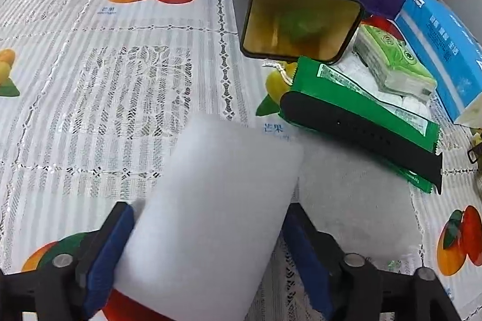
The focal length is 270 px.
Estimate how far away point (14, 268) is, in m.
0.097
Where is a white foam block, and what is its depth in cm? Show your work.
Location: (213, 228)
Opposite edges: (145, 198), (274, 247)
Span in pixels = √((274 - 145)² + (247 - 198)²) = 138 px
Actual span ≈ 5.2 cm
Distance from the camera = focal length × actual span / span in pixels = 270 × 5.2 / 138 = 10.2 cm
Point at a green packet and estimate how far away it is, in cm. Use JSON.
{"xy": [357, 101], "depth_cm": 15.4}
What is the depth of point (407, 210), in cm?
13.2
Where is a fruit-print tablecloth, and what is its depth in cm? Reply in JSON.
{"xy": [82, 97], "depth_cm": 15.4}
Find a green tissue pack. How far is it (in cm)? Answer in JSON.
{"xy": [392, 62], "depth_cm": 15.3}
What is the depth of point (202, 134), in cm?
11.0
